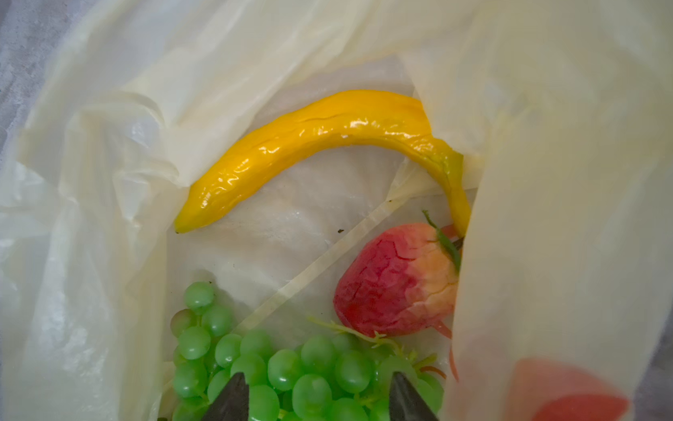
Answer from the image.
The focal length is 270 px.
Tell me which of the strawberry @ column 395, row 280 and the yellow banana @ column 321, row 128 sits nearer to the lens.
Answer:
That's the strawberry.
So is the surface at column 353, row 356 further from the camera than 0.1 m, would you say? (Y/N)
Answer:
Y
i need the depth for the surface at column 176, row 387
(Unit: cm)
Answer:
Roughly 14.3 cm from the viewpoint.
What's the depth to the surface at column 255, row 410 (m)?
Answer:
Around 0.118 m.
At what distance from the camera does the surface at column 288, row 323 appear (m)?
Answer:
Looks like 0.174 m.
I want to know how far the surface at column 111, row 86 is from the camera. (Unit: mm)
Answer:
Roughly 80 mm from the viewpoint.
